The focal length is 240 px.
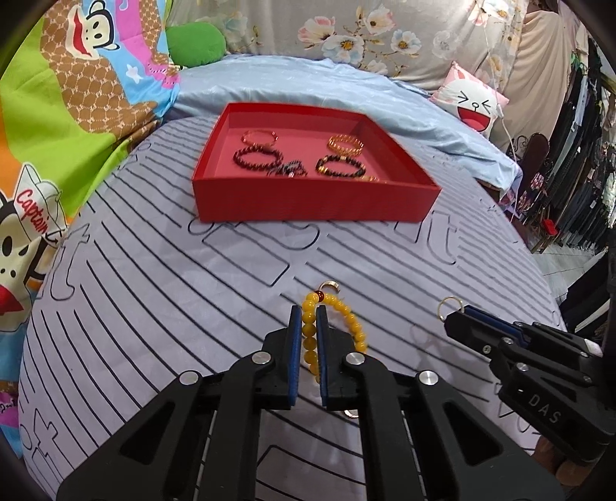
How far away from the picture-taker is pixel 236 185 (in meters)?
0.18

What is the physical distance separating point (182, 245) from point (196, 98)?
0.43 m

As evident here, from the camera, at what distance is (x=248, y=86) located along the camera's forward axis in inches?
17.47

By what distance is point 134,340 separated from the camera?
12.4cm

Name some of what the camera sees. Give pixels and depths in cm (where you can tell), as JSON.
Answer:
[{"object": "red tray", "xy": [308, 204], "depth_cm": 20.6}, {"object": "yellow bead bracelet", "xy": [349, 317]}]

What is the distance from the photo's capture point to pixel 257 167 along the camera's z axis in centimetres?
26.8

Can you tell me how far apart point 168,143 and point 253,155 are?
0.15m

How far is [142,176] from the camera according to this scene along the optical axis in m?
0.23

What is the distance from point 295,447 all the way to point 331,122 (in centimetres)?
43.0

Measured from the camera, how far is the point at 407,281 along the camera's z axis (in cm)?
19.7

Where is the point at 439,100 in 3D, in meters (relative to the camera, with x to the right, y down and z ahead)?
(0.677, -0.771, 0.898)

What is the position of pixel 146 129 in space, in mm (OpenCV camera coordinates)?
(-311, -233, 334)

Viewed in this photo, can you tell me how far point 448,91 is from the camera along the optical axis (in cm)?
85.4

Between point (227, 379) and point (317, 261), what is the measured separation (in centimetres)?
13.7

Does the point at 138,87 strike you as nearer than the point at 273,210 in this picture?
No

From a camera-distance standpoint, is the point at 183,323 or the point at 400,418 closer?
the point at 400,418

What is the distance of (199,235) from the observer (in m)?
0.19
